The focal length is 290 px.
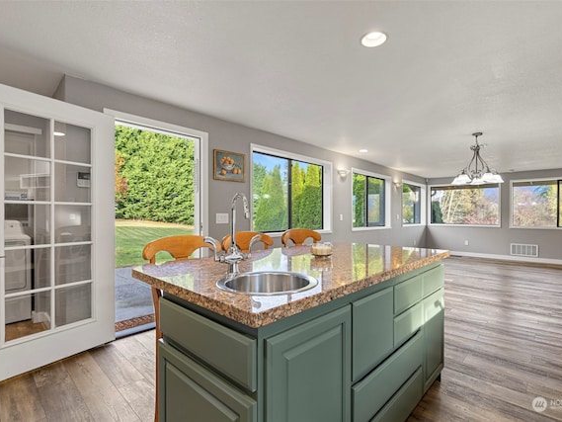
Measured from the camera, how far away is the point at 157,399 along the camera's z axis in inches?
55.6

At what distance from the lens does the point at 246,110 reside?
3199 millimetres

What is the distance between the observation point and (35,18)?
69.5 inches

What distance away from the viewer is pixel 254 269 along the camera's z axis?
1483 millimetres

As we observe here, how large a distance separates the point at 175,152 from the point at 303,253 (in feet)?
21.3

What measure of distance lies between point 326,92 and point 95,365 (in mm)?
3028

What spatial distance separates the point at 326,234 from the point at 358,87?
297cm

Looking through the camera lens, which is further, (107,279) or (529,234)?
(529,234)

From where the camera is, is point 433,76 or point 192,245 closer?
point 192,245

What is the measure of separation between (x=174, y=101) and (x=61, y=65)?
3.01ft

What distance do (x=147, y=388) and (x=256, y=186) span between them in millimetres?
2806

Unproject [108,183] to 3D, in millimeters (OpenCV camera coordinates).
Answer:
(-1527, -244, 2583)

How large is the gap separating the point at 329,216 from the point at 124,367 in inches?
147

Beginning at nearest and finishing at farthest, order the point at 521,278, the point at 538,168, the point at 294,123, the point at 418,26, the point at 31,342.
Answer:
the point at 418,26
the point at 31,342
the point at 294,123
the point at 521,278
the point at 538,168

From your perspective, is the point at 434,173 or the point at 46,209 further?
the point at 434,173

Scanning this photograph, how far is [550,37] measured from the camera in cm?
176

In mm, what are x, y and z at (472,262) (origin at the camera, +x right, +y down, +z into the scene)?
(4828, 1294, 7054)

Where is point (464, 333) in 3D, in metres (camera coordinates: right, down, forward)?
(1.88, 1.25, 2.86)

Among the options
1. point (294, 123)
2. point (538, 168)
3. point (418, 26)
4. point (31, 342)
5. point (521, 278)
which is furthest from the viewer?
point (538, 168)

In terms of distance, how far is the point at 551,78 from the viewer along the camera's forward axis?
2298mm

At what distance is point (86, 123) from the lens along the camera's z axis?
2.46 metres

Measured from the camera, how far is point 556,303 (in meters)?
3.74

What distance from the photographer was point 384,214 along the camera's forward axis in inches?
280
